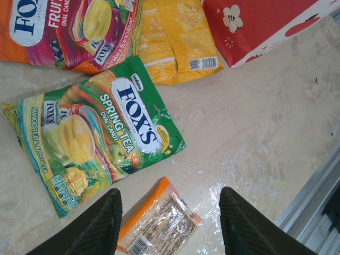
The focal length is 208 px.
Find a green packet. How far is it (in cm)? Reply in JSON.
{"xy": [101, 138], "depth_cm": 22.6}
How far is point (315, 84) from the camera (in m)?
0.416
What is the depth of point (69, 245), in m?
0.055
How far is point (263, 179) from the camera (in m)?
0.329
